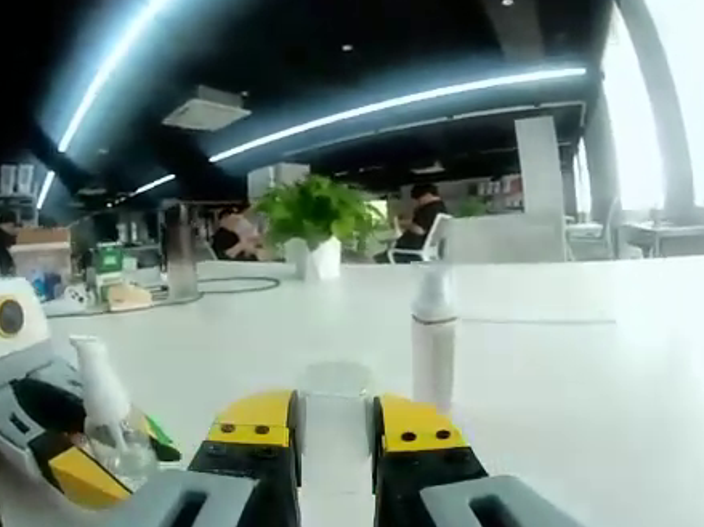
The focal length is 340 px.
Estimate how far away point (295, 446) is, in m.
0.084
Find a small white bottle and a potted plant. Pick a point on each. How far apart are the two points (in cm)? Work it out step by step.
Small white bottle: pixel (435, 317), depth ≈ 23.2 cm
Potted plant: pixel (318, 213), depth ≈ 93.8 cm
Difference across the image ≈ 18.5 cm
Depth difference = 93.8 - 23.2 = 70.6 cm
Total distance = sqrt(difference across the image^2 + depth difference^2) = sqrt(18.5^2 + 70.6^2) = 73.0 cm
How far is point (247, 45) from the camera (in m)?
2.742
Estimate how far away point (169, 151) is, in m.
4.714
